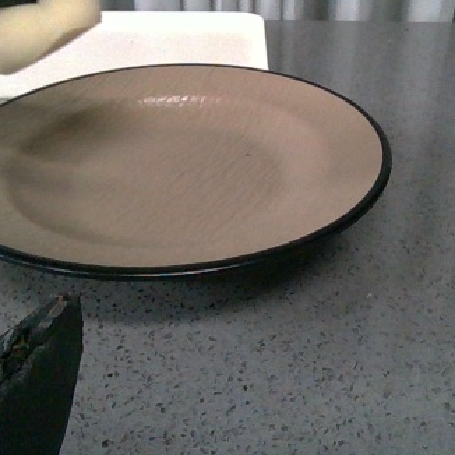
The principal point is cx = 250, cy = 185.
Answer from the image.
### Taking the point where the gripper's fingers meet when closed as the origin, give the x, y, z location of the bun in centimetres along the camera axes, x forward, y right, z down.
[15.1, -10.6, -10.0]

